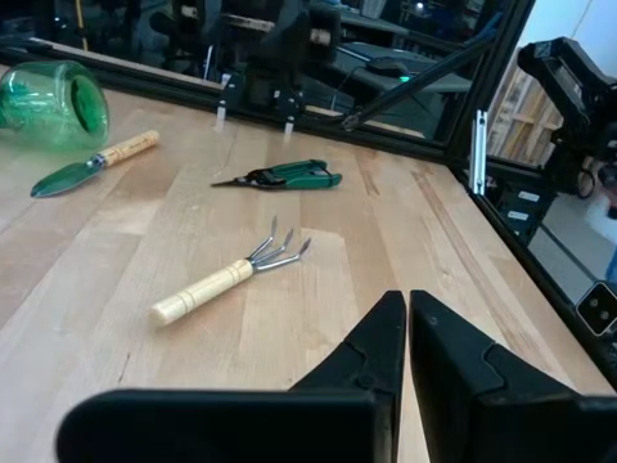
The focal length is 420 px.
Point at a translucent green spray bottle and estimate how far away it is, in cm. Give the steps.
Pixel: (48, 103)
Edge pixels: (29, 62), (29, 142)
Size in pixels = 142 - 62 = 80 px
Physical size ≈ 7.6 cm
Depth = focal length · physical size / size in pixels = 420 · 7.6 / 80 = 39.9 cm
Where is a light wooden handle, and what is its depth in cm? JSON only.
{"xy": [179, 304], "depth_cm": 28.5}
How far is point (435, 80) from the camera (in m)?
0.69
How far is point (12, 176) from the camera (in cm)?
37.7
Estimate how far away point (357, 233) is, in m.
0.47
